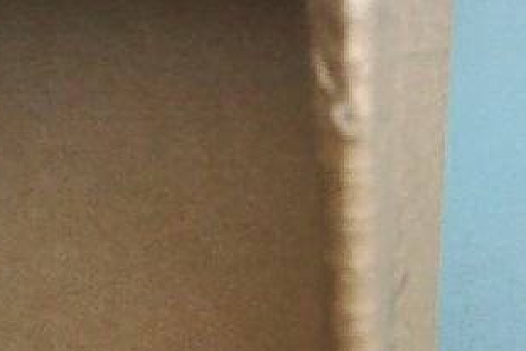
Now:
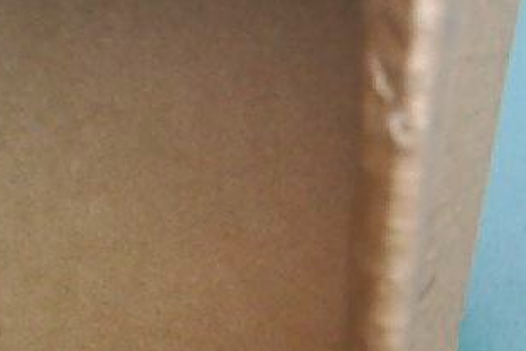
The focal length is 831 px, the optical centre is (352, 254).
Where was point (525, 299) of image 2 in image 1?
out of view
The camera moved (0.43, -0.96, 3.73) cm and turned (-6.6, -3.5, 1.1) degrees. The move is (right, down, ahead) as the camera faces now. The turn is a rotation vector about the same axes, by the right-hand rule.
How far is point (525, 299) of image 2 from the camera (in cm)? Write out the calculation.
In image 1: out of view, so can't triangulate
Estimated depth ≈ 37.4 cm
